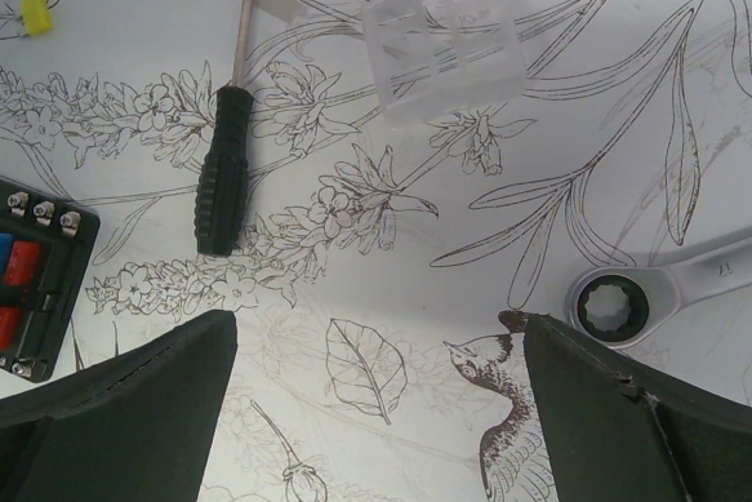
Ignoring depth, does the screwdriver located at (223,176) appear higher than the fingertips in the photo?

Yes

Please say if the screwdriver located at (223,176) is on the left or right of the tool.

Left

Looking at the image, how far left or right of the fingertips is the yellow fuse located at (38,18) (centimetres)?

16.8 cm to the left

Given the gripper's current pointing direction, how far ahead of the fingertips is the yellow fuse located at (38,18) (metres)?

0.170 m

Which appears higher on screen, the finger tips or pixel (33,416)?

The finger tips

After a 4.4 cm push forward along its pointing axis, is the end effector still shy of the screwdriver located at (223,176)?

Yes

